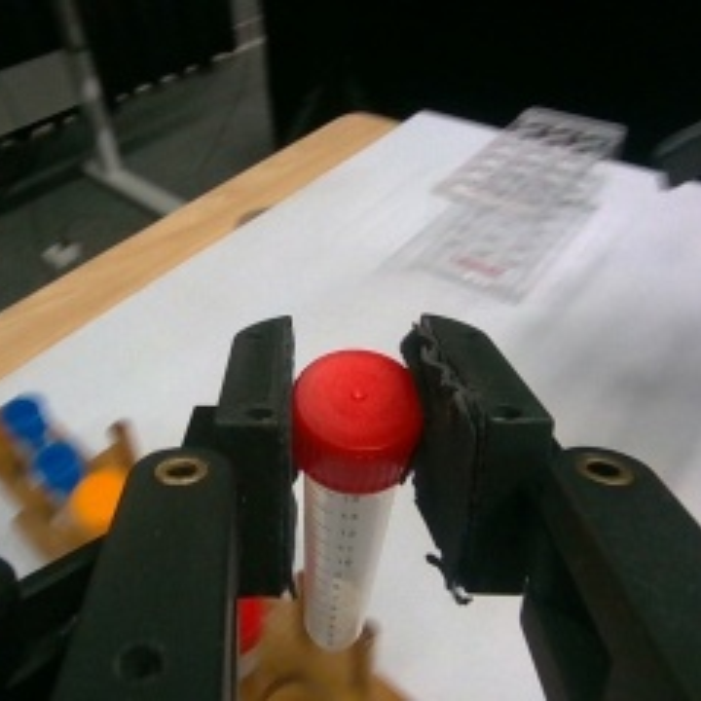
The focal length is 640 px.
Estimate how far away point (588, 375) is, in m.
0.41
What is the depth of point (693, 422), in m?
0.37
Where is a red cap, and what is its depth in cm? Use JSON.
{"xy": [357, 416], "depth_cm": 8.8}
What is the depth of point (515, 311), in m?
0.46
